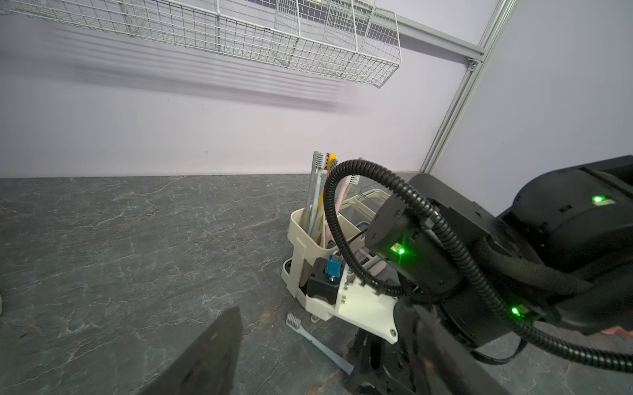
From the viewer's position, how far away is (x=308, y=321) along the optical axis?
309 millimetres

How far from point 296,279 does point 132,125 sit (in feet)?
1.501

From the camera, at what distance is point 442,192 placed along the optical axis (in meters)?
0.154

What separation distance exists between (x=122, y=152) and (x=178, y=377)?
578 millimetres

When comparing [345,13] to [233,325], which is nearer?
[233,325]

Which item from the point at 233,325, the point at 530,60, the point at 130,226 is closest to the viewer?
the point at 233,325

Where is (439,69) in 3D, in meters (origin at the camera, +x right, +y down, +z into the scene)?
(0.374, -0.366, 0.694)

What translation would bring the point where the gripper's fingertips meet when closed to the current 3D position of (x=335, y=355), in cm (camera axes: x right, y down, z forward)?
(2.1, 14.0, 18.7)

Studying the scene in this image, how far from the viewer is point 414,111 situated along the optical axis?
2.435 ft

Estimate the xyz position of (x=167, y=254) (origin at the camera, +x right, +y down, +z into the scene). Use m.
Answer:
(-0.235, 0.088, 0.344)

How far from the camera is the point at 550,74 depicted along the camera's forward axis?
0.582 metres

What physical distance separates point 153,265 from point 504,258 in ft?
1.337

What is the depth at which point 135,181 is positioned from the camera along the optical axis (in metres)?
0.461

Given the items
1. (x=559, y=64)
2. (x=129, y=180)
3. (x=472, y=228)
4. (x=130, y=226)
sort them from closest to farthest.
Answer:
(x=472, y=228)
(x=130, y=226)
(x=129, y=180)
(x=559, y=64)

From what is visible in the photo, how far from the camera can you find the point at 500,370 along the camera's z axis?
311mm

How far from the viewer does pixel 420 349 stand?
8.5 cm

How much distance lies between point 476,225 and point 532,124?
0.715m

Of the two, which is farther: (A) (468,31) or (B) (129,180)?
(A) (468,31)

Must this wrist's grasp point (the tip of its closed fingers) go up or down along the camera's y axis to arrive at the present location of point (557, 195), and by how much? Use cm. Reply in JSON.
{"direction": "up", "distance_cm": 5.0}

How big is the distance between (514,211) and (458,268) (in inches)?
1.98

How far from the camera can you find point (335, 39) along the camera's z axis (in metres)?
0.520

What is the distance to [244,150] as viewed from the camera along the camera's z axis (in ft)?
1.906

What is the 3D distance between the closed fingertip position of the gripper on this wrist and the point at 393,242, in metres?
0.079

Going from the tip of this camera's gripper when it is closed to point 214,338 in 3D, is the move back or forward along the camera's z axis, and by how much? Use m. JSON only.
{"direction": "back", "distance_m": 0.018}

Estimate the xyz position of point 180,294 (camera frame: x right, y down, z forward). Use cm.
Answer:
(-18.9, 12.7, 30.2)

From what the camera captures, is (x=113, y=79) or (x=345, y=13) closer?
(x=113, y=79)

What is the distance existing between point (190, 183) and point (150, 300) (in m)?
0.266
